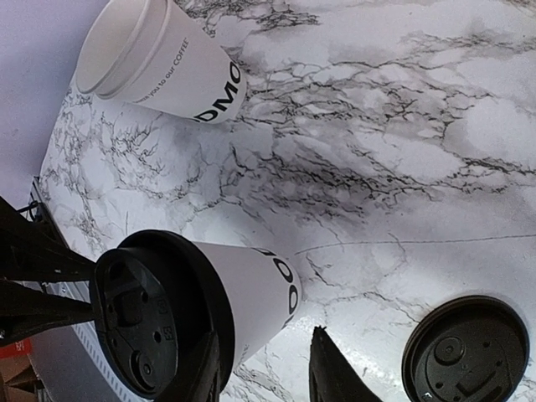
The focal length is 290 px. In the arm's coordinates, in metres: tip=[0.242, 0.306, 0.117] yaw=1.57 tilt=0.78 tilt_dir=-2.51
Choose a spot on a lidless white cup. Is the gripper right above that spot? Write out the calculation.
Lidless white cup: at (147, 56)
Where the gripper would land: (342, 294)
Gap right in the image ≈ -0.073 m
Gap up in the image ≈ 0.143 m
Image right, in the arm's axes = (cos(yaw), sin(yaw)) = (cos(1.57), sin(1.57)) = (0.001, 1.000)
Image up, in the arm's axes = (-sin(yaw), cos(yaw)) = (-1.000, 0.001)
Move = gap right * image right + gap up * image up = -0.073 * (0.001, 1.000) + 0.143 * (-1.000, 0.001) = (-0.143, -0.073) m
Target = tip + move = (0.242, 0.306) + (-0.143, -0.073) = (0.099, 0.233) m
Length of the move = sqrt((-0.143)^2 + (-0.073)^2) = 0.161 m
Lined up (within 0.02 m)? 0.161 >= 0.02, so no
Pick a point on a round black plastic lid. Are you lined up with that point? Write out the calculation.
Round black plastic lid: at (466, 355)
Where the gripper would land: (342, 294)
Gap right in the image ≈ 0.085 m
Gap up in the image ≈ -0.037 m
Image right, in the arm's axes = (cos(yaw), sin(yaw)) = (cos(1.57), sin(1.57)) = (0.001, 1.000)
Image up, in the arm's axes = (-sin(yaw), cos(yaw)) = (-1.000, 0.001)
Move = gap right * image right + gap up * image up = 0.085 * (0.001, 1.000) + (-0.037) * (-1.000, 0.001) = (0.037, 0.085) m
Target = tip + move = (0.242, 0.306) + (0.037, 0.085) = (0.279, 0.391) m
Length of the move = sqrt(0.037^2 + 0.085^2) = 0.093 m
Lined up (within 0.02 m)? 0.093 >= 0.02, so no
